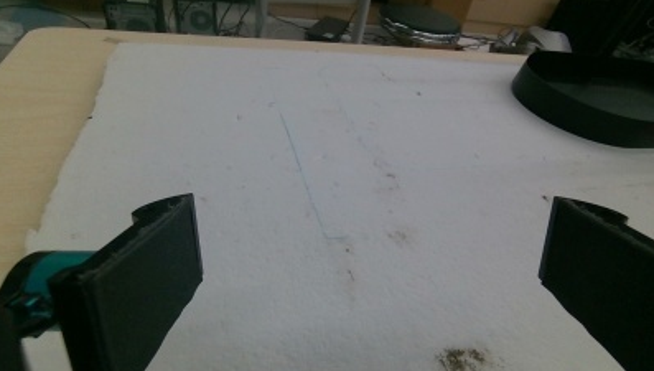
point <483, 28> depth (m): 2.270
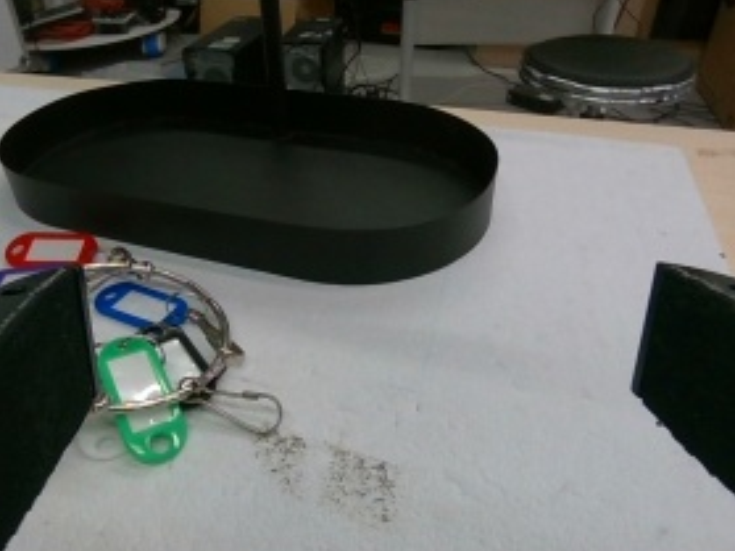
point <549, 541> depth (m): 0.174
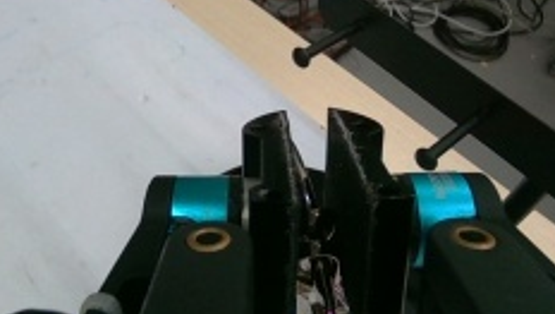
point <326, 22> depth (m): 0.244
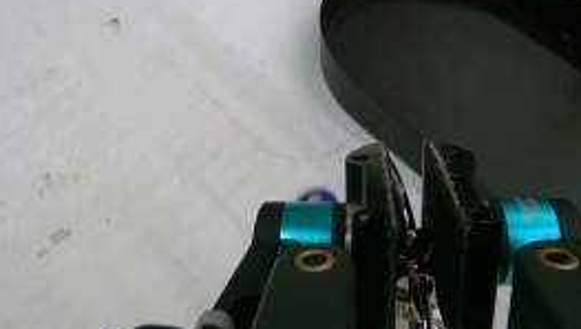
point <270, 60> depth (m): 0.292
